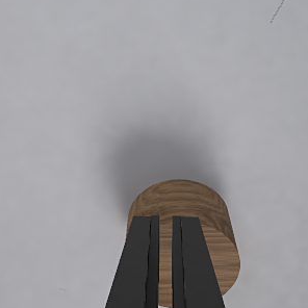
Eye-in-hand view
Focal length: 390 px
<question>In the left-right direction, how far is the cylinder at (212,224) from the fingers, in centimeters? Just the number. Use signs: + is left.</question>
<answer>-2.2</answer>
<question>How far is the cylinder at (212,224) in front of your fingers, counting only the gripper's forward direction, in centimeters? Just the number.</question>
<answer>7.0</answer>
